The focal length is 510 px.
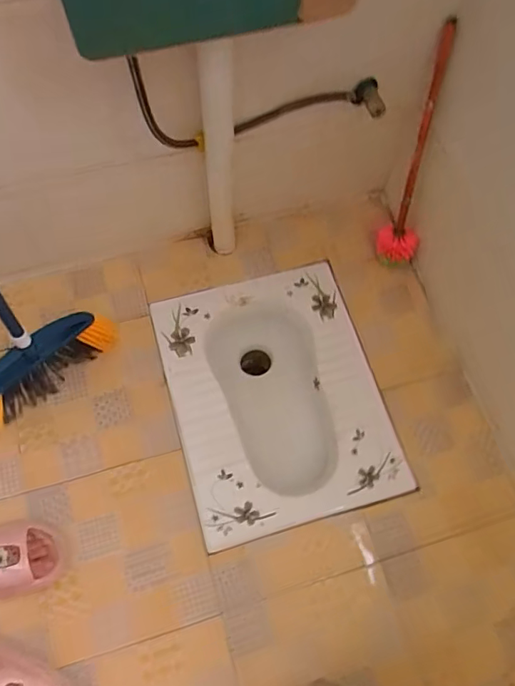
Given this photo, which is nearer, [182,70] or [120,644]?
[182,70]

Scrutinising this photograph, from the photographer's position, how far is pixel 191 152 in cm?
89.0

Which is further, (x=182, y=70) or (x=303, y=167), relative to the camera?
(x=303, y=167)

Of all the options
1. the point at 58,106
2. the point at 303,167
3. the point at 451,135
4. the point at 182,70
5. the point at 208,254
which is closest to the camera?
the point at 182,70

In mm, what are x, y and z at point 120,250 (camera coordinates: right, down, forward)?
(-303, -205, 1131)

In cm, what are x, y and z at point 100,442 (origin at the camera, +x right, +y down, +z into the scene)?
(-29.4, 18.6, 95.4)

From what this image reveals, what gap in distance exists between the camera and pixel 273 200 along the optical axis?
110.5 cm

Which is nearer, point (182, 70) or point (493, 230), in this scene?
point (182, 70)

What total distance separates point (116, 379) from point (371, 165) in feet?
2.296

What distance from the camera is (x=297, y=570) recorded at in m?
0.888

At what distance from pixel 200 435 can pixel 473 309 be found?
593 mm

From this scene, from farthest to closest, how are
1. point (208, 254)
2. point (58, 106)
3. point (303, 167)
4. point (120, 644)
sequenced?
point (208, 254) → point (303, 167) → point (120, 644) → point (58, 106)

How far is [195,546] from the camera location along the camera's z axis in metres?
0.895

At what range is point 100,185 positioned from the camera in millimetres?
918

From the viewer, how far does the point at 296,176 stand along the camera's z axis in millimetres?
1054

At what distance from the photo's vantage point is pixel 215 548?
0.896 meters

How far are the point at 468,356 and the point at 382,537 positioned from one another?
1.263ft

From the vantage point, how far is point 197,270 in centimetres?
112.8

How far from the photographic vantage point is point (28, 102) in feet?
2.419

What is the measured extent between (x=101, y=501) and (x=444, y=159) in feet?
2.930

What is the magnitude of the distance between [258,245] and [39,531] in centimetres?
68.7

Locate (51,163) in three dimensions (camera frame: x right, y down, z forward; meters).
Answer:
(-0.339, -0.296, 0.840)

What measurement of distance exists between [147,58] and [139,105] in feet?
0.414
